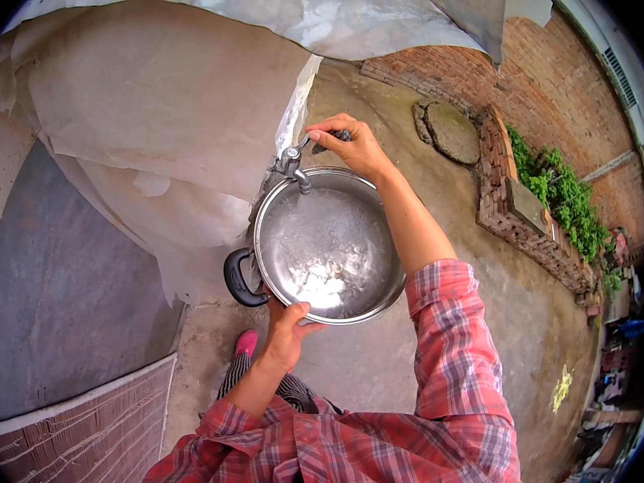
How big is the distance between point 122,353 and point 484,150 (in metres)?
3.02

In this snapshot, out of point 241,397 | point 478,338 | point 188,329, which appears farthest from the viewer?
point 188,329

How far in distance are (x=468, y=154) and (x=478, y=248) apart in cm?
95.7

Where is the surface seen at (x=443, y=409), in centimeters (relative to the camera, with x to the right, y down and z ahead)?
(11.5, 15.3, 17.0)

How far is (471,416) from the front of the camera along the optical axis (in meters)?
0.15

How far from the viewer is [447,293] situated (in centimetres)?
24.3

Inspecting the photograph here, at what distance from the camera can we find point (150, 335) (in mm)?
702

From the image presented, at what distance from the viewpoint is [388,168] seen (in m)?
0.32

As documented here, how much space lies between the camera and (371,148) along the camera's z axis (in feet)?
1.05

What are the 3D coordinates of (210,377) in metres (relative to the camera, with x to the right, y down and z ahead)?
(-0.631, 0.769, 1.155)

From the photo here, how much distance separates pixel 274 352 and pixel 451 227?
1.94m

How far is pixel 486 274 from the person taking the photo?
1811 mm

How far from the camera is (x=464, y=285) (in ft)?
0.79

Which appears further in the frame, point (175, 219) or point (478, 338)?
point (175, 219)

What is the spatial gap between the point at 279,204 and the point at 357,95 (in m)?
2.08

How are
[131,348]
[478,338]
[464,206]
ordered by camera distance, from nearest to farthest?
[478,338]
[131,348]
[464,206]

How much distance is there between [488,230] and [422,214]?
222.4cm

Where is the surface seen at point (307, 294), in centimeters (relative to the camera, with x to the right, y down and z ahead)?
(-2.6, 9.3, 42.9)

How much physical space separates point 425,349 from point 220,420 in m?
0.30

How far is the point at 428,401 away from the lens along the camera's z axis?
19.6 centimetres

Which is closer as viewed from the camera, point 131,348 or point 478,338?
point 478,338

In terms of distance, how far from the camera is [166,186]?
0.13 meters

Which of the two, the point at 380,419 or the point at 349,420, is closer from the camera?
the point at 380,419
